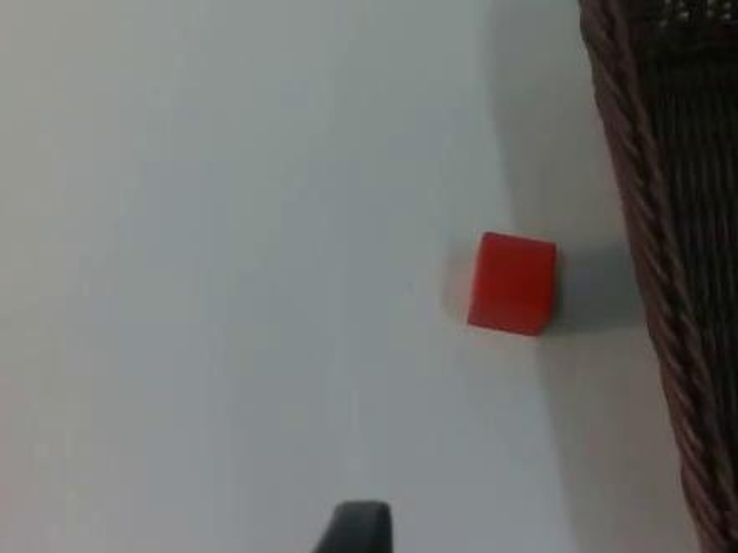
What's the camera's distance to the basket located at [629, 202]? 36.0 cm.
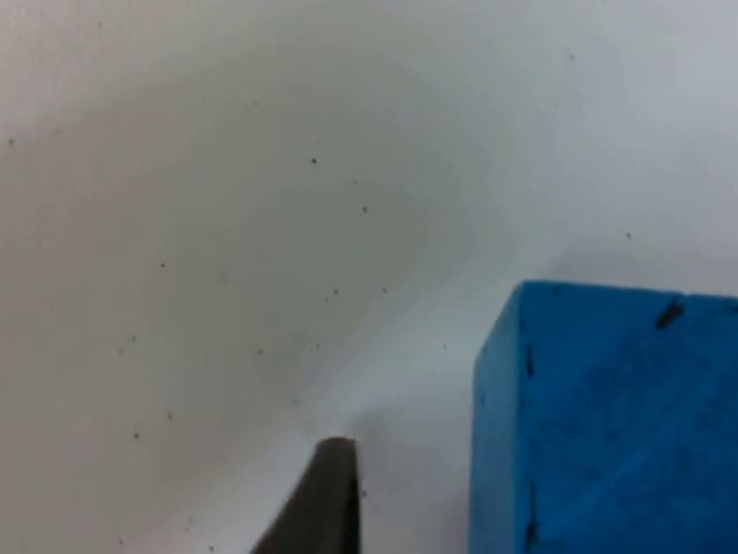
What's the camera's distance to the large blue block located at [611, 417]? 9.0 cm.
